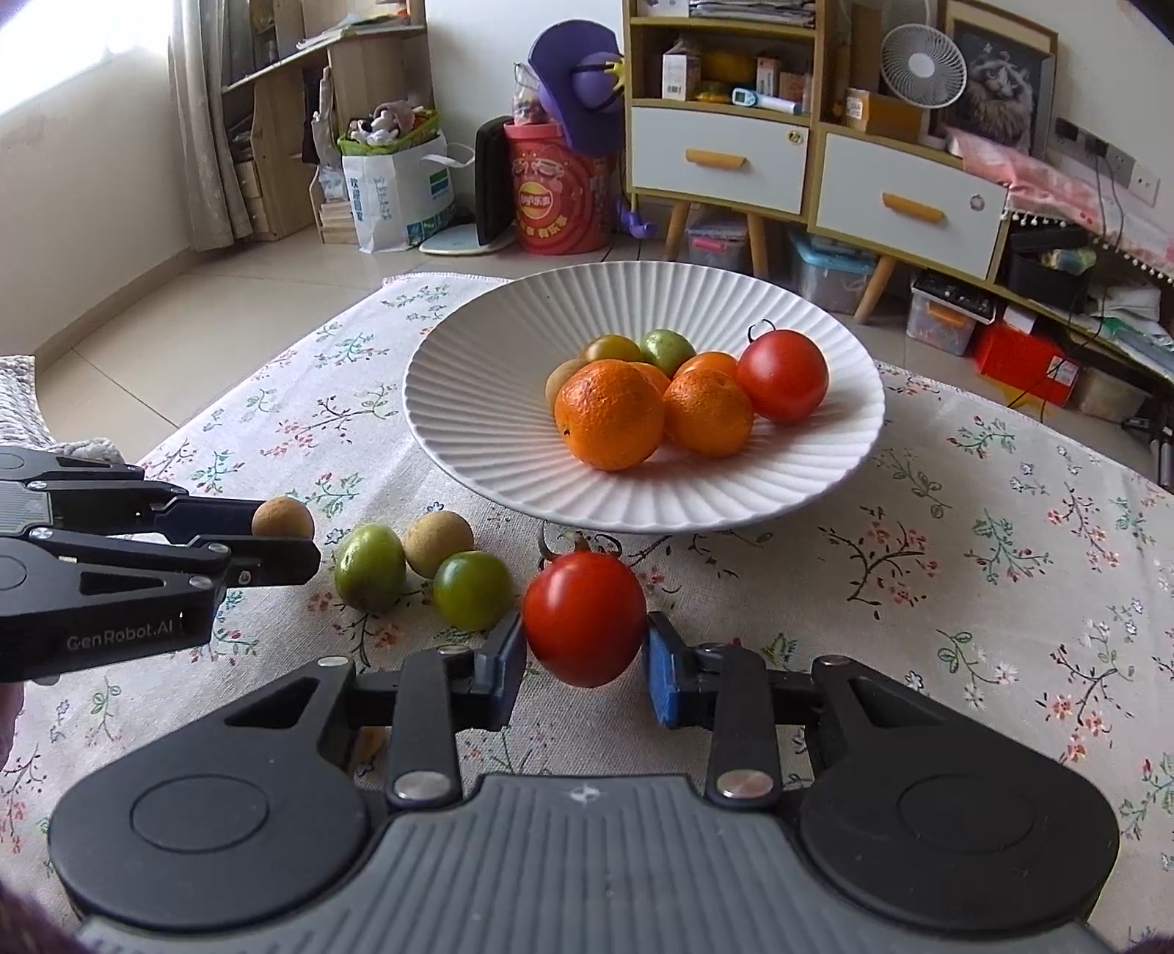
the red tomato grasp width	3.0cm
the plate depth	22.1cm
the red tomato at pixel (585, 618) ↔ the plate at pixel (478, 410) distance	12.8cm
